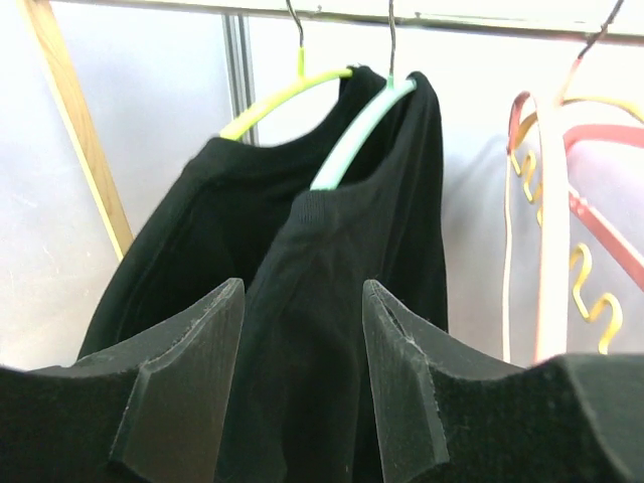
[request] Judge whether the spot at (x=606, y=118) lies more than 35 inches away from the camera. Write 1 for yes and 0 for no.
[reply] 0
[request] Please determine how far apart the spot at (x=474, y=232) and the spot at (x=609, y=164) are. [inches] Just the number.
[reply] 6.9
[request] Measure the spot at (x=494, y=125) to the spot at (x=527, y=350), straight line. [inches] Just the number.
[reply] 13.1
